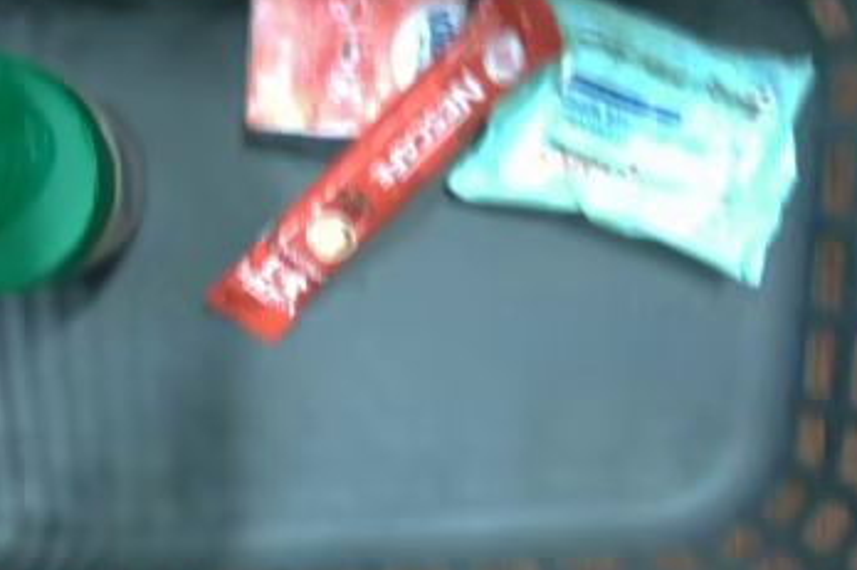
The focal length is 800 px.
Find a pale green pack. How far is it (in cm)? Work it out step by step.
Position in the image: (640, 136)
Endpoints: (607, 226), (670, 28)
Size in the image = √((670 - 607)² + (226 - 28)²) = 208 px
True size ≈ 7.3 cm
Depth = focal length × true size / size in the image = 800 × 7.3 / 208 = 28.1 cm
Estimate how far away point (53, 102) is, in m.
0.217
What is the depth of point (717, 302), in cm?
32.3
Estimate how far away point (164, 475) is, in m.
0.324
